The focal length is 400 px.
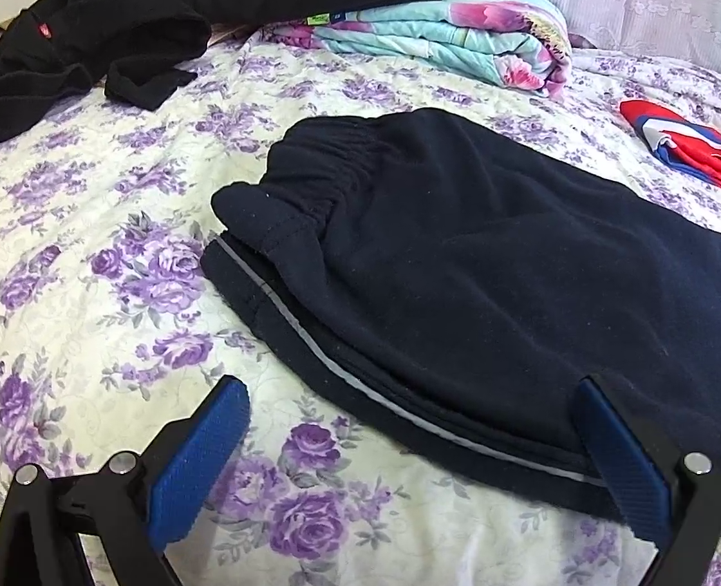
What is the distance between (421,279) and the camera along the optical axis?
0.14 meters

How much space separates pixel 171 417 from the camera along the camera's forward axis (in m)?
0.11

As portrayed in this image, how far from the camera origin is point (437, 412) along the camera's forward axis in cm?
11.2

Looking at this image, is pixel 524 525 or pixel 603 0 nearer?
pixel 524 525

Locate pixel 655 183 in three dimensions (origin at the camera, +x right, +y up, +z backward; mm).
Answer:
(306, 113, -319)

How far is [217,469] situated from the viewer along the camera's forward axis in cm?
9.4

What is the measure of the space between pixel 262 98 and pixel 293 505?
0.33 metres

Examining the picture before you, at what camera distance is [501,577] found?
87 millimetres

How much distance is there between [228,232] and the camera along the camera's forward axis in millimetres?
161

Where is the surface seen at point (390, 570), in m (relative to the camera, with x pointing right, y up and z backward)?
(0.006, -0.076, -0.089)

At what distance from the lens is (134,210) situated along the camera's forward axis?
186 millimetres

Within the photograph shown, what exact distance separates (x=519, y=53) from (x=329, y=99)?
0.26 metres

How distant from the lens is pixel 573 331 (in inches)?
5.16

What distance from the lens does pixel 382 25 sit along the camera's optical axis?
43.8cm

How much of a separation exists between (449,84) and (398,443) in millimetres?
403

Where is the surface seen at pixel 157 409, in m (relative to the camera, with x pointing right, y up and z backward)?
(-0.068, -0.038, -0.114)

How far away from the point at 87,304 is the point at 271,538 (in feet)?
0.38

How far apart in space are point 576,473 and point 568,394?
1.02 inches

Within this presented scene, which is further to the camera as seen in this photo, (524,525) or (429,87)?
(429,87)

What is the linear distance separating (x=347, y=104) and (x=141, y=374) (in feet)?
0.95

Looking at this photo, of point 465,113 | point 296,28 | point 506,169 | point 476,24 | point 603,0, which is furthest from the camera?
point 603,0

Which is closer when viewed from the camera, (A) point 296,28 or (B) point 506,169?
(B) point 506,169

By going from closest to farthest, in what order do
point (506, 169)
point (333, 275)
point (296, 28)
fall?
point (333, 275) < point (506, 169) < point (296, 28)
